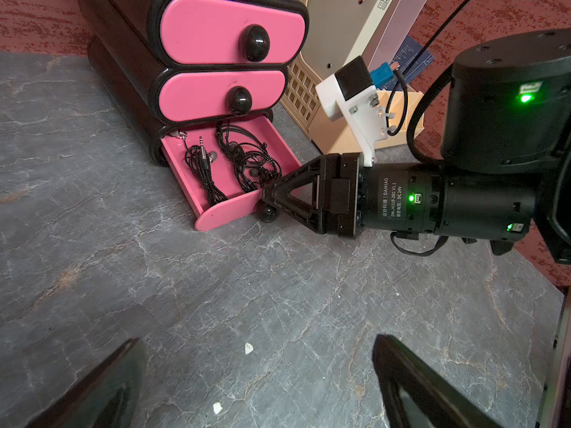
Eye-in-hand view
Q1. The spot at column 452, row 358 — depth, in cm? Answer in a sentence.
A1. I'd estimate 31.9 centimeters.

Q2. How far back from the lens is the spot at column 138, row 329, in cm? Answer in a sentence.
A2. I'd estimate 19.3 centimeters.

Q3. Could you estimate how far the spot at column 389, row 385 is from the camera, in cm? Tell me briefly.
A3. Estimated at 9.1 centimeters.

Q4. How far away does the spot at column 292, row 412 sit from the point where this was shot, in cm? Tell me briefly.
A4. 21.0 centimeters from the camera.

